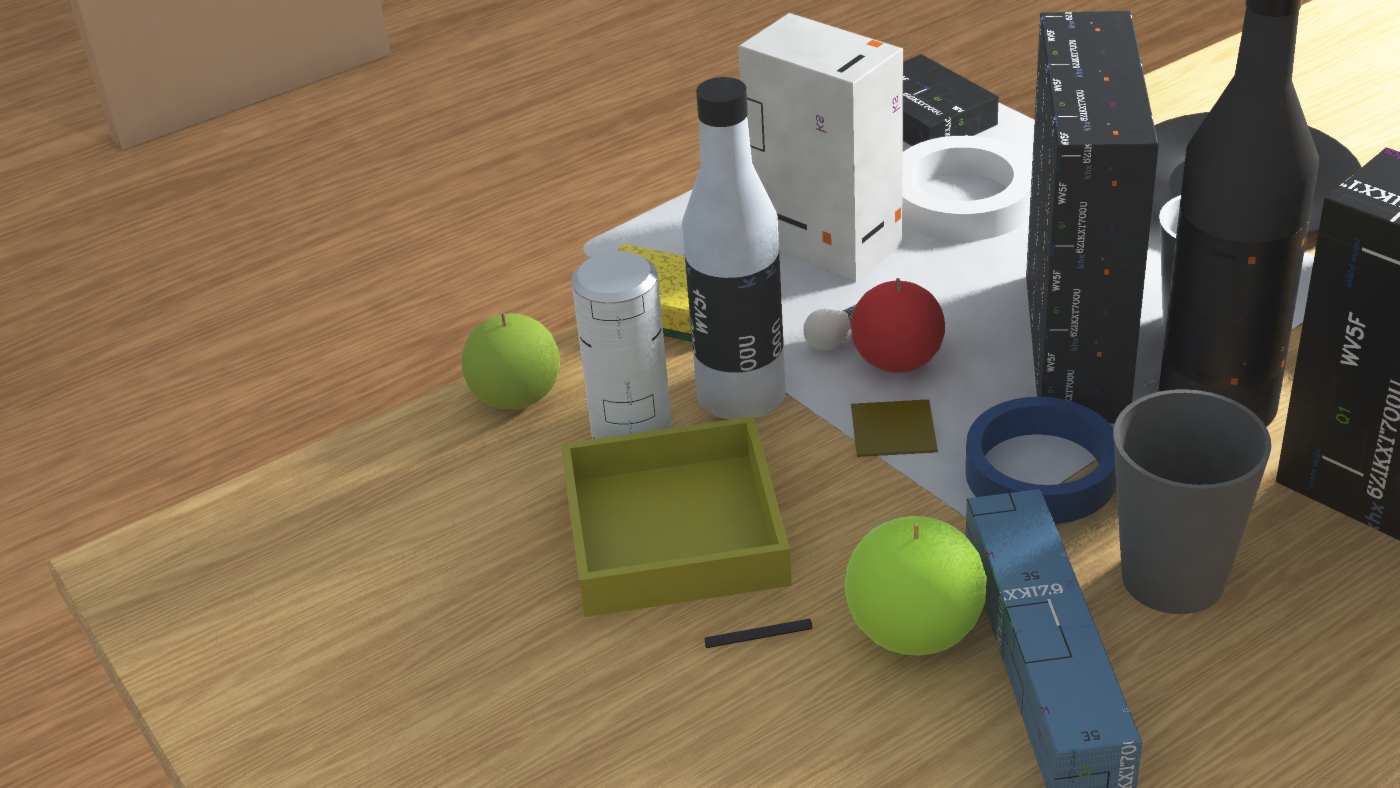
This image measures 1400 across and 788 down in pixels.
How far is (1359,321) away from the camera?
1.041m

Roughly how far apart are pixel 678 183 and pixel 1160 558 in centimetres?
221.0

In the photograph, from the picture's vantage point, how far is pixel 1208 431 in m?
1.060

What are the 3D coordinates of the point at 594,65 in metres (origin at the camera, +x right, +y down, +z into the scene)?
(-0.201, -0.625, 3.527)

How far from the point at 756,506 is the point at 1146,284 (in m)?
0.355

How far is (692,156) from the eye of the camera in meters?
3.246

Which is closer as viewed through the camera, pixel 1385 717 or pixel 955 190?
pixel 1385 717

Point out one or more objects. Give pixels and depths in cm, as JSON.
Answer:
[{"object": "box", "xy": [1089, 208], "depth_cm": 109.8}, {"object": "cup", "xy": [1181, 519], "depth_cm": 100.9}]

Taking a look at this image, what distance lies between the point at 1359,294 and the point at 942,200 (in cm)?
39.8

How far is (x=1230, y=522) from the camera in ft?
3.330

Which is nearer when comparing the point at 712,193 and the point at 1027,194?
the point at 712,193

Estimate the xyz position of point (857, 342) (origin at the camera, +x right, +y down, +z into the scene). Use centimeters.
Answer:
(10.5, -3.4, 123.8)

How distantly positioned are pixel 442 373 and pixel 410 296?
0.219m

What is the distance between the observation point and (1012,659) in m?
1.019

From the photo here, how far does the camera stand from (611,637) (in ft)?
3.546

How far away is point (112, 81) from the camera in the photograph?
3.308 meters

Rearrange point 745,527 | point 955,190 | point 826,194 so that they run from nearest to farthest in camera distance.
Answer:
point 745,527 → point 826,194 → point 955,190

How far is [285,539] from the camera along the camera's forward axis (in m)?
1.165
